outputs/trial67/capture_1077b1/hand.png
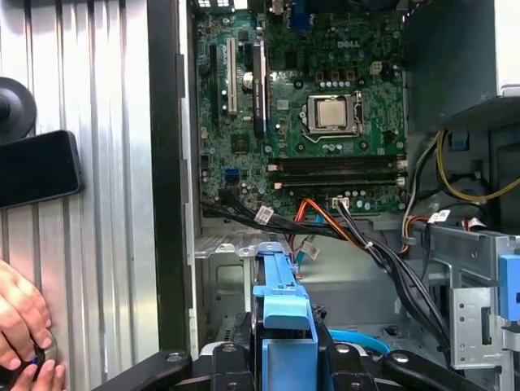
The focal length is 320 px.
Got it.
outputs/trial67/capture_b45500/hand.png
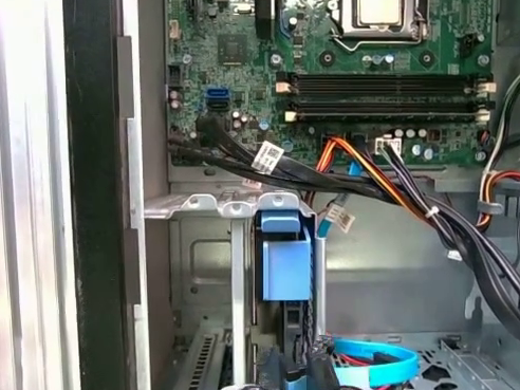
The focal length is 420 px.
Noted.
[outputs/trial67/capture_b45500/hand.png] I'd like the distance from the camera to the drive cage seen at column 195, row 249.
34.0 centimetres

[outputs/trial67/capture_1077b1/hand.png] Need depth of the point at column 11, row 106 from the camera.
39.2 centimetres

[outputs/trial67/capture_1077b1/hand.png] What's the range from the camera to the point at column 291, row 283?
16.7 centimetres

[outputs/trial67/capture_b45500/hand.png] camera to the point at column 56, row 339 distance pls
34.8 centimetres

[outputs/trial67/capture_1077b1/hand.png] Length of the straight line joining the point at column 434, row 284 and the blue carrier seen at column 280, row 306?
33.3 centimetres

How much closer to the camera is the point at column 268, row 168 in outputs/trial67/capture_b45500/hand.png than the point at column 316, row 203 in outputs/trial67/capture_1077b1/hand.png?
11.6 centimetres

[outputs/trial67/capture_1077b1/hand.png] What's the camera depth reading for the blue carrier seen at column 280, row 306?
12.6 centimetres

